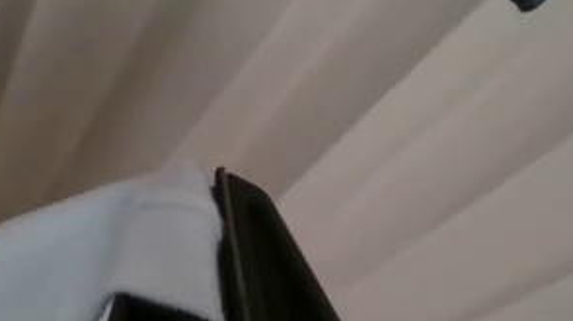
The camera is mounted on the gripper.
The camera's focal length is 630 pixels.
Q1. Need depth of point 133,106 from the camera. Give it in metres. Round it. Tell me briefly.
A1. Point 133,106 sits about 0.86 m away.

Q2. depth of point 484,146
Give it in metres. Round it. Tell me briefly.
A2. 0.80 m.

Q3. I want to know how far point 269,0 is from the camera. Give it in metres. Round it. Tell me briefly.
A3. 0.72 m.

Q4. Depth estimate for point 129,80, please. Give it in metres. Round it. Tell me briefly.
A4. Point 129,80 sits about 0.85 m away.

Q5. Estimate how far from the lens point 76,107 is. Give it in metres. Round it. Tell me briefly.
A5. Approximately 0.90 m.

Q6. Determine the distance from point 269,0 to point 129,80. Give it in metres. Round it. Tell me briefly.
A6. 0.24 m or so.

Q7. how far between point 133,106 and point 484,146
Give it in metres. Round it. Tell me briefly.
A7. Somewhere around 0.44 m.

